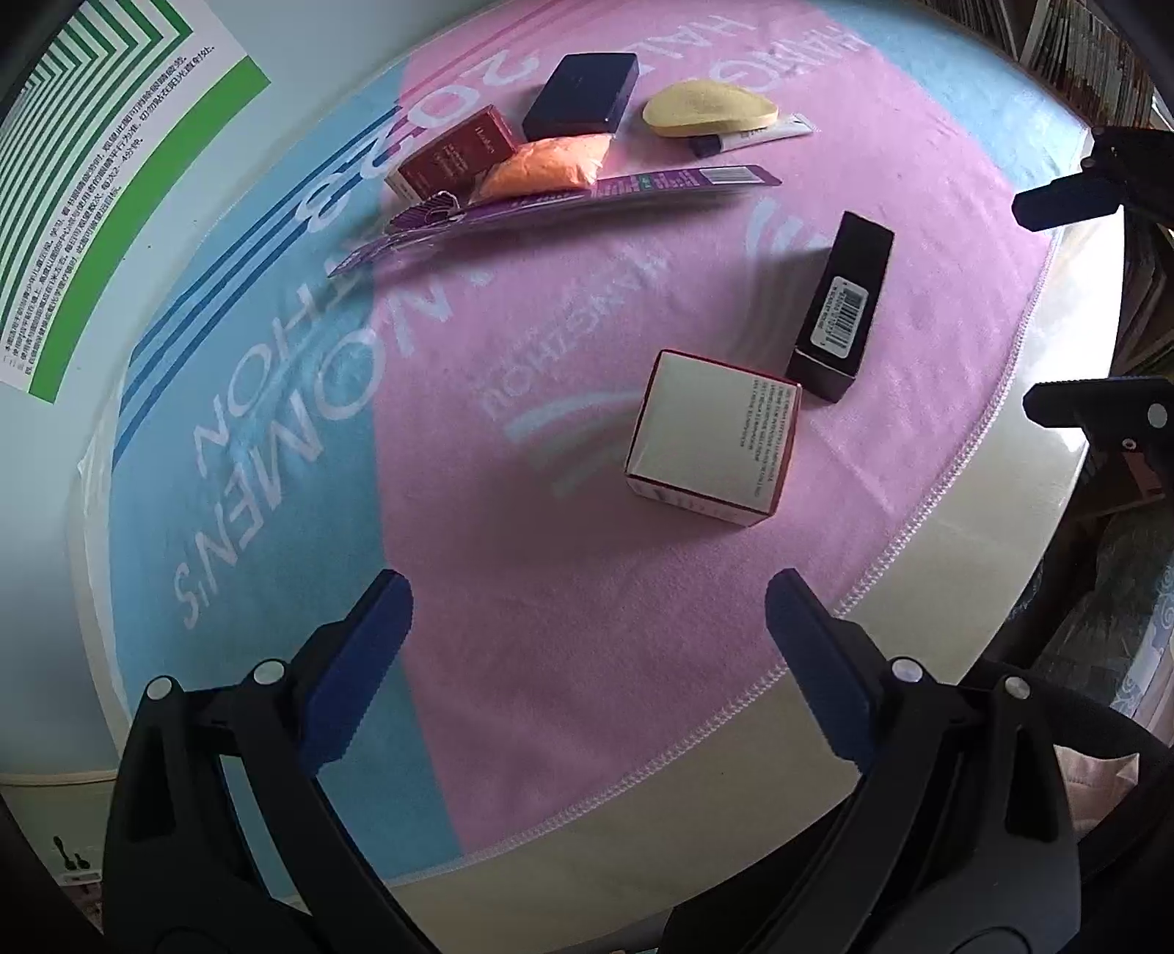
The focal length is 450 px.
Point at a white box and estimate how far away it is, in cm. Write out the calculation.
Pixel: (715, 428)
Edge pixels: (639, 418), (789, 459)
Apparent span = √((789 − 639)² + (459 − 418)²) = 156 px
Real span ≈ 4.3 cm
Distance from the camera = focal length × real span / apparent span = 450 × 4.3 / 156 = 12.4 cm
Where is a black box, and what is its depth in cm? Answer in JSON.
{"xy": [829, 349], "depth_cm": 13.2}
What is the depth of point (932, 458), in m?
0.139
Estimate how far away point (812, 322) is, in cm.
13.6
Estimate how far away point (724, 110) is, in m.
0.178
